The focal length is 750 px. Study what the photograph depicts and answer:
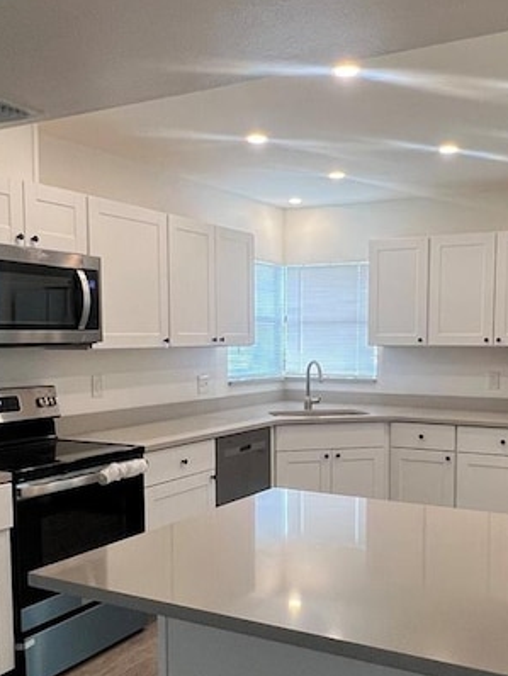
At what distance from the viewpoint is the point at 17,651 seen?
2.96 meters

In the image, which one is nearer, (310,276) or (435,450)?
(435,450)

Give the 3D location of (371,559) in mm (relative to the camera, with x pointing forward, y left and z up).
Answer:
(1656, -267, -505)

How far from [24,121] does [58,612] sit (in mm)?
1923

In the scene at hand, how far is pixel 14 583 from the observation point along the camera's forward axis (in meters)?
2.93

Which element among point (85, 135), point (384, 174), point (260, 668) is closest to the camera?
point (260, 668)

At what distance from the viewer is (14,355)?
3.69 meters

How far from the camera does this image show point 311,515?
2086mm

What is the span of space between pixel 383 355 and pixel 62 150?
9.04 ft

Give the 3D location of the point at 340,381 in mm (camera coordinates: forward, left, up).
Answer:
(5866, -689, -351)

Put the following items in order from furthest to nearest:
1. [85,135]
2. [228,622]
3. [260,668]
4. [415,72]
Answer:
1. [85,135]
2. [415,72]
3. [260,668]
4. [228,622]

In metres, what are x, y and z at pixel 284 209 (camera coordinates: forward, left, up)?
(6.10, -0.26, 1.00)

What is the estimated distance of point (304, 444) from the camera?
4.87 meters

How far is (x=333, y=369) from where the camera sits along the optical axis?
19.5 feet

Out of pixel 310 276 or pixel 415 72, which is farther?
pixel 310 276

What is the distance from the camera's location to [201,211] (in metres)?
5.19

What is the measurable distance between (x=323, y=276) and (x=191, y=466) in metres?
2.46

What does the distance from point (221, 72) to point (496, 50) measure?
1.16 m

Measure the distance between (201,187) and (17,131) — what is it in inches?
68.5

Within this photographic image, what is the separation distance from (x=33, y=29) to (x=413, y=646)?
1577 mm

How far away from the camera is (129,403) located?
14.5ft

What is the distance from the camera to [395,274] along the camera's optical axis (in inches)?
205

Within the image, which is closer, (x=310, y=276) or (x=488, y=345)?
(x=488, y=345)
